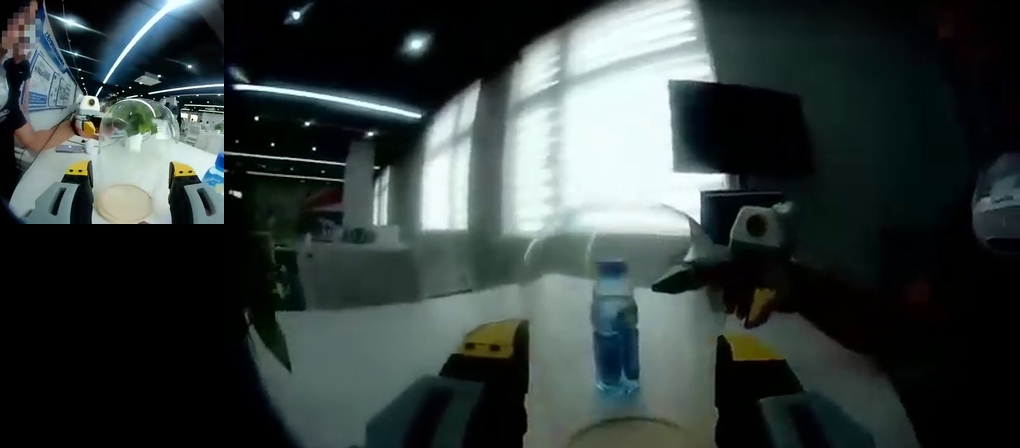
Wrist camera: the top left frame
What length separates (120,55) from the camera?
8.322ft

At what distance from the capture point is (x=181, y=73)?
8.898 ft

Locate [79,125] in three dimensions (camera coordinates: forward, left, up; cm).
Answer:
(23.2, 8.0, -3.3)

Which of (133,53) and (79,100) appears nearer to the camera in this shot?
(79,100)

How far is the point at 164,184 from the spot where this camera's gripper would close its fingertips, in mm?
294

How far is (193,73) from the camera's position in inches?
93.17

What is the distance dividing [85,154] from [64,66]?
3.892 m

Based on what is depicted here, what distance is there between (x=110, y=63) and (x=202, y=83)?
3746 mm

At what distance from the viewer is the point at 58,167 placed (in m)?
0.313

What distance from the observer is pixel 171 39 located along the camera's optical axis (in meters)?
1.627

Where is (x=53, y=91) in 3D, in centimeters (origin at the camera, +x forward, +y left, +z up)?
(292.7, 204.5, 68.9)

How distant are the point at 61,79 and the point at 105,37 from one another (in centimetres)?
227.8

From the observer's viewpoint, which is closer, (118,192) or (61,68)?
(118,192)

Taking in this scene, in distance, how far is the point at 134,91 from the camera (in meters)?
5.390

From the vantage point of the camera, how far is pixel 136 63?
10.538ft

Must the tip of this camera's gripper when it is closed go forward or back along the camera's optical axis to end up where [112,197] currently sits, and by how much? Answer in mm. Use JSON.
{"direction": "forward", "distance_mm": 74}

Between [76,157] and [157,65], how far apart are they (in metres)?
3.530

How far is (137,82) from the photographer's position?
4537mm

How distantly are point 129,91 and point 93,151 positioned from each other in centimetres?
528.9

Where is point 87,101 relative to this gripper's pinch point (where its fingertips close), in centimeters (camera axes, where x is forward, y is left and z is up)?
(20.0, 11.6, 9.2)

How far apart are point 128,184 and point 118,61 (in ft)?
10.957

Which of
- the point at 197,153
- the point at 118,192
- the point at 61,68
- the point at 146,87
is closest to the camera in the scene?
the point at 118,192

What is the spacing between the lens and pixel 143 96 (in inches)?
206.83

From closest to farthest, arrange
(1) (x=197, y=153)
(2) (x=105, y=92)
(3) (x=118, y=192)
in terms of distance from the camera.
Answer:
(3) (x=118, y=192)
(1) (x=197, y=153)
(2) (x=105, y=92)

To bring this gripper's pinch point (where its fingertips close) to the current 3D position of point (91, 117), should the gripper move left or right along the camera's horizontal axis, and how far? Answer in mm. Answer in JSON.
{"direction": "left", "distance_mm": 103}

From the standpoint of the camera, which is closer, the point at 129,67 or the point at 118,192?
the point at 118,192

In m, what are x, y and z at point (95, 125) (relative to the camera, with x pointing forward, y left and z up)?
(0.315, 0.052, -0.042)
